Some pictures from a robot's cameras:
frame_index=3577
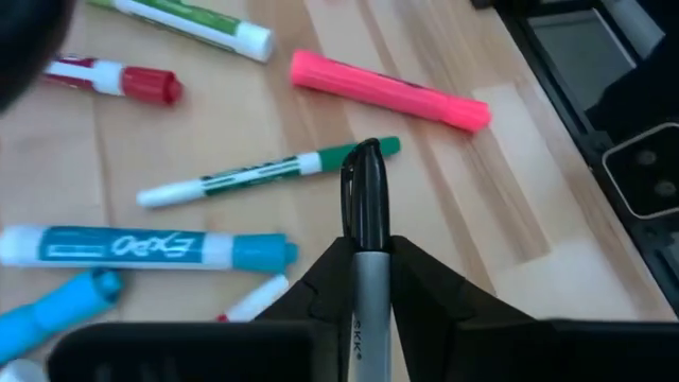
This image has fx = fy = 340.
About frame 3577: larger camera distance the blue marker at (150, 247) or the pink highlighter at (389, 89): The pink highlighter.
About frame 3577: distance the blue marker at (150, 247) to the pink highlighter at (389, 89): 0.15 m.
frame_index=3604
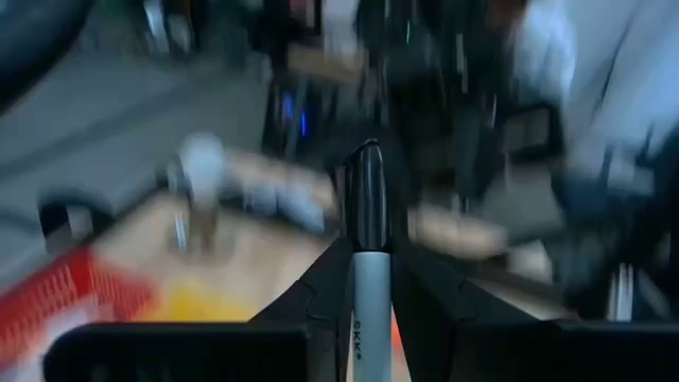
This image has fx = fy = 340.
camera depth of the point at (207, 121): 2.91 m.
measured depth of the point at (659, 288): 0.47 m.
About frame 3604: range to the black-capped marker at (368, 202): 0.11 m.
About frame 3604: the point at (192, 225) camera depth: 0.49 m.
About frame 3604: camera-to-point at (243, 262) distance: 0.49 m.
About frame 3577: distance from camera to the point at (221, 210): 0.17 m.
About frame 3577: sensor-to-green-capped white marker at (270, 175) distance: 0.17 m.
